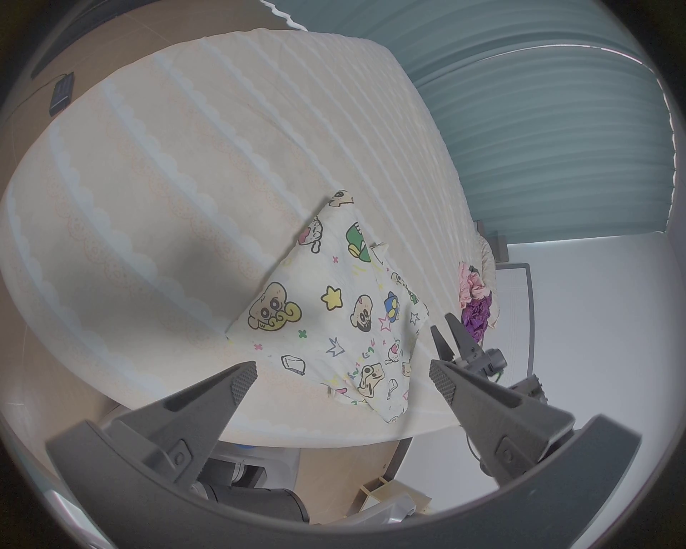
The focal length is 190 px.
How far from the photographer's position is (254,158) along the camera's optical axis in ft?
0.566

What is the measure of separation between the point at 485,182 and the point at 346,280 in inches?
70.09

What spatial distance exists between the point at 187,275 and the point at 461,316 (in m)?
0.948

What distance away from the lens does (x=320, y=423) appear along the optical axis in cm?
20.8

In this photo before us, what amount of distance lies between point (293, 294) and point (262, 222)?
0.275 ft

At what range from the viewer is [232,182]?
0.158 m

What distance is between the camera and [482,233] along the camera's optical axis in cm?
156.6

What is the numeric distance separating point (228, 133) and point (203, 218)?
4.08 inches

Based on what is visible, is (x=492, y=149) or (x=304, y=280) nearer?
(x=304, y=280)

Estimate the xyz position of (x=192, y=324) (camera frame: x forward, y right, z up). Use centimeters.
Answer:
(12.7, -12.7, -4.1)

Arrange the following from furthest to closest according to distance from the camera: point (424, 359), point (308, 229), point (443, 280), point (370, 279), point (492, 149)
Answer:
1. point (492, 149)
2. point (443, 280)
3. point (424, 359)
4. point (370, 279)
5. point (308, 229)

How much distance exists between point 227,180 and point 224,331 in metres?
0.145

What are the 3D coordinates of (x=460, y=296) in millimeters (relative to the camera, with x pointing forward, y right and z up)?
(720, 512, -92)

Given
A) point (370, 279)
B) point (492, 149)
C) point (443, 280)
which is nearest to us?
point (370, 279)

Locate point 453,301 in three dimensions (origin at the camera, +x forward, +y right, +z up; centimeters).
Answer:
(64.8, 42.9, -10.3)

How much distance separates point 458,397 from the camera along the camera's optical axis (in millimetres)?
63

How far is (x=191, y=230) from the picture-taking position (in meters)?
0.132

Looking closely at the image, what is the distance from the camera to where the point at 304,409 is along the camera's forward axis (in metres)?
0.195

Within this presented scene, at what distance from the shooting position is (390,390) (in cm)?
23.7

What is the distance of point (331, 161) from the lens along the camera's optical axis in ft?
0.829

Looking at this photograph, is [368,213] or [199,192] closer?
[199,192]

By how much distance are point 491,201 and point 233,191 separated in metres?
1.978

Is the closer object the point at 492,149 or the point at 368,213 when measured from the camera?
the point at 368,213
